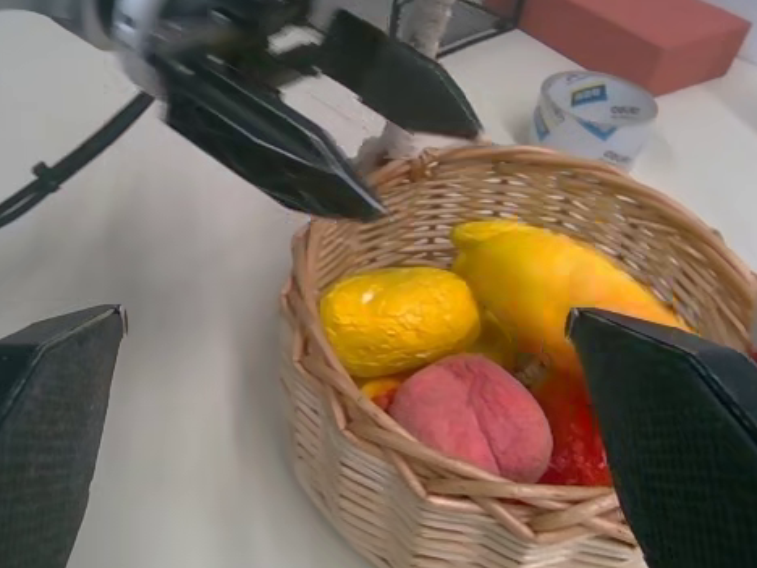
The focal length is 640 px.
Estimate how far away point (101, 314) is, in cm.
9.2
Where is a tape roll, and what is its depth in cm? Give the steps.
Position in the image: (596, 130)
Edges: (539, 100), (651, 132)
Size in pixels = sqrt((651 - 539)**2 + (132 - 100)**2) = 116 px
Physical size ~ 8.2 cm
Depth = focal length * physical size / size in pixels = 640 * 8.2 / 116 = 45.2 cm
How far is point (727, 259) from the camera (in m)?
0.266
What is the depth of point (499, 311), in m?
0.285
